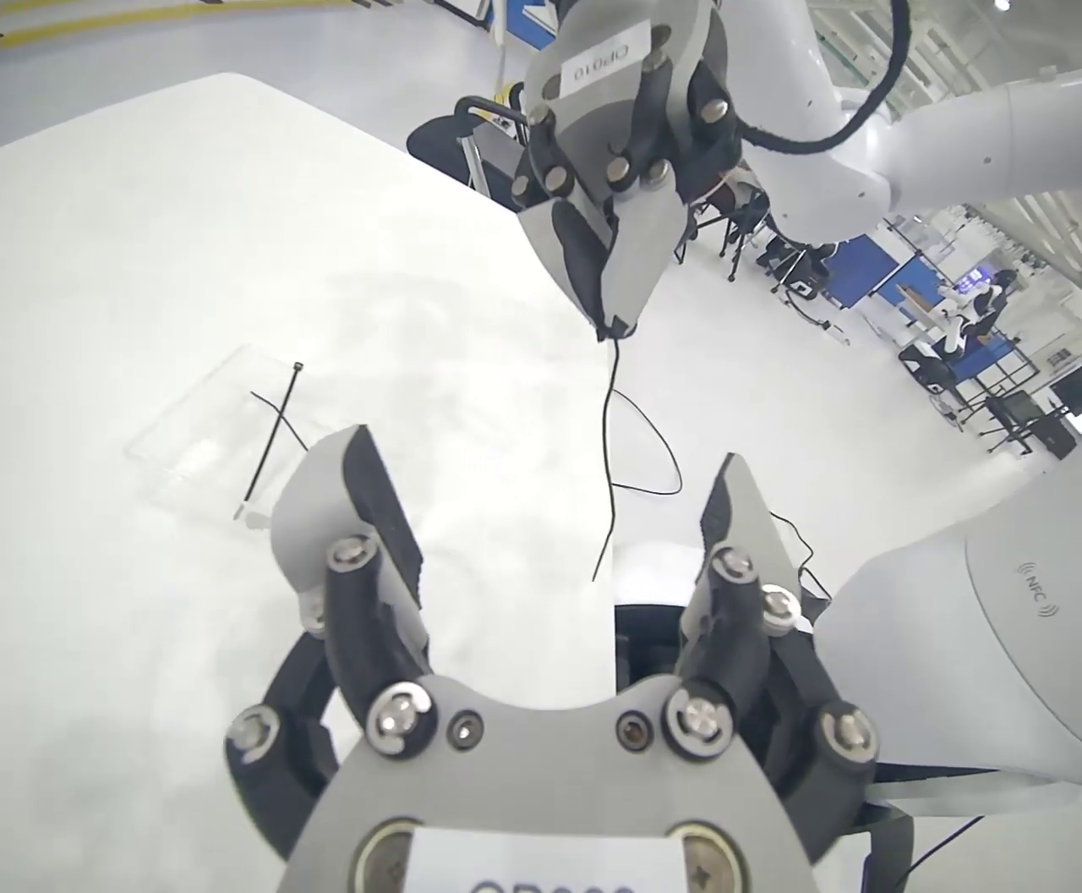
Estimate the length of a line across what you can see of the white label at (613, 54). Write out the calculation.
Real span ≈ 3.2 cm
Edge pixels: (561, 80), (650, 37)
Span in pixels = √((650 - 561)² + (80 - 37)²) = 99 px
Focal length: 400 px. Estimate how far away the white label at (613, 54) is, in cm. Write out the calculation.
Depth = focal length · real span / span in pixels = 400 · 3.2 / 99 = 12.9 cm
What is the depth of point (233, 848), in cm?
14.6
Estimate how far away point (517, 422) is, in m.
0.364
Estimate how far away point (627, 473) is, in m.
1.376
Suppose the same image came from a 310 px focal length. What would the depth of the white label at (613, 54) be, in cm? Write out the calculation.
Depth = focal length · real span / span in pixels = 310 · 3.2 / 99 = 10.0 cm
